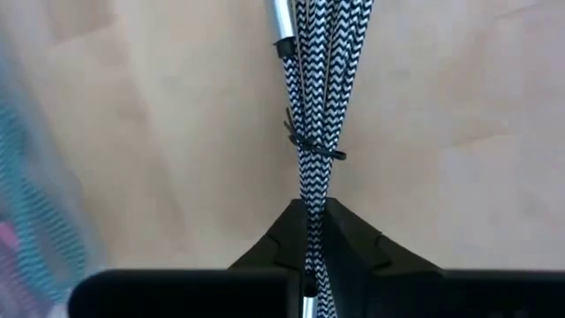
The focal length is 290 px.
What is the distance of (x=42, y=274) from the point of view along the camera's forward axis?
0.133m

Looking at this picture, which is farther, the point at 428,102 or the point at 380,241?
the point at 428,102

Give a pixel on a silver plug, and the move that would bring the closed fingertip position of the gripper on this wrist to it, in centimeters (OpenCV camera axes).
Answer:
(282, 21), offset (-1.1, -6.5, -1.3)

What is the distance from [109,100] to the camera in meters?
0.124

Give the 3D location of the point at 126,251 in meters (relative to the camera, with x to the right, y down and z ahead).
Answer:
(-0.074, 0.043, 0.134)

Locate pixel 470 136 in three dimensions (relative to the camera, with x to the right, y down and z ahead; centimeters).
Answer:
(8.0, -1.0, 12.1)

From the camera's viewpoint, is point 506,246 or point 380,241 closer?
point 380,241

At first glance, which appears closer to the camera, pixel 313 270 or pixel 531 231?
pixel 313 270

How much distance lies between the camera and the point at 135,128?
0.125 metres

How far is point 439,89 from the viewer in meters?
0.118

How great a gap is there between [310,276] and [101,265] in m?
0.101

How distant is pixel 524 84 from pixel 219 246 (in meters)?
0.148

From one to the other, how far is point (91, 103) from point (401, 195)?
0.466 feet

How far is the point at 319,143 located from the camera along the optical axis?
0.097m

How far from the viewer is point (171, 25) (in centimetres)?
11.8

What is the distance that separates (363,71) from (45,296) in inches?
7.03

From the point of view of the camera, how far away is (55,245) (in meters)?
0.130

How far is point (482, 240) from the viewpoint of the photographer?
0.417 feet
